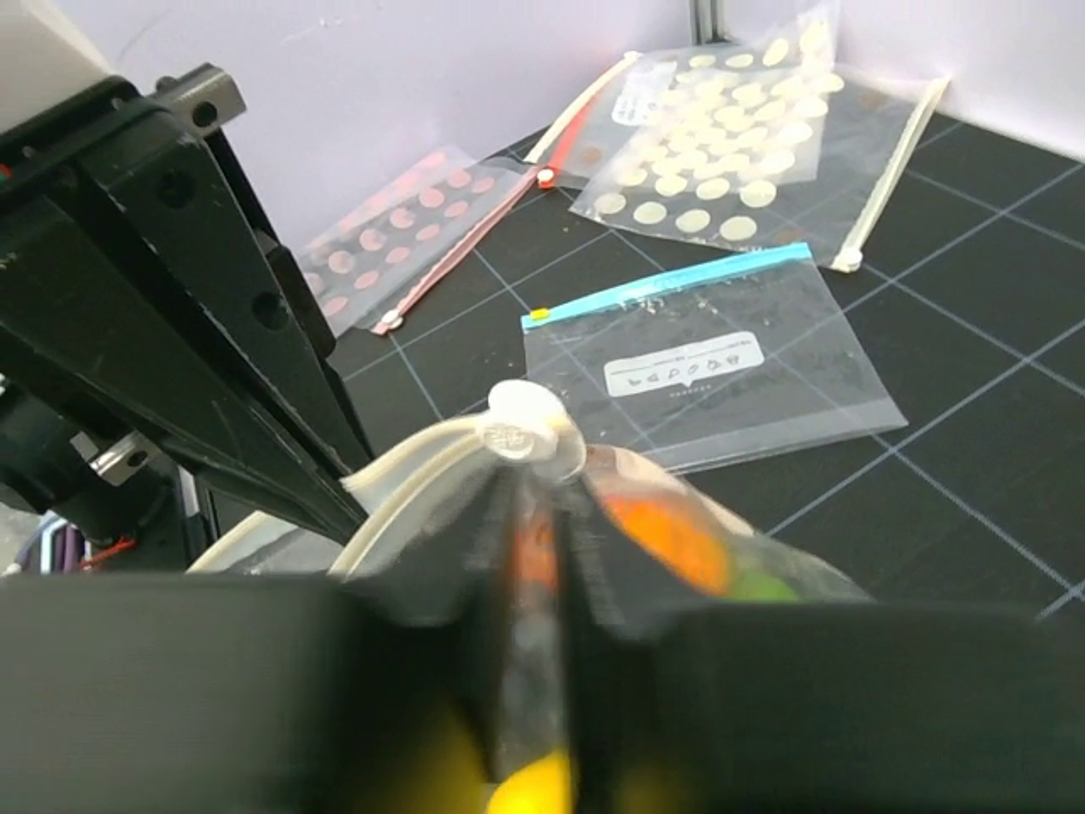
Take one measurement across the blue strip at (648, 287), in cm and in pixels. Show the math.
Real span ≈ 22.8 cm
Edge pixels: (522, 319), (808, 248)
Apparent span = sqrt((808 - 522)^2 + (319 - 248)^2) = 295 px
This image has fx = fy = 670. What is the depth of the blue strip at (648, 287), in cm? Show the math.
Depth = focal length * real span / apparent span = 670 * 22.8 / 295 = 51.8 cm
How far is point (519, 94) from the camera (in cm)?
77.2
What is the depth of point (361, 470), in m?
0.17
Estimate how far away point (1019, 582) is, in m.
0.33
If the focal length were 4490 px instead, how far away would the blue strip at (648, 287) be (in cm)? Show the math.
Depth = focal length * real span / apparent span = 4490 * 22.8 / 295 = 347.0 cm
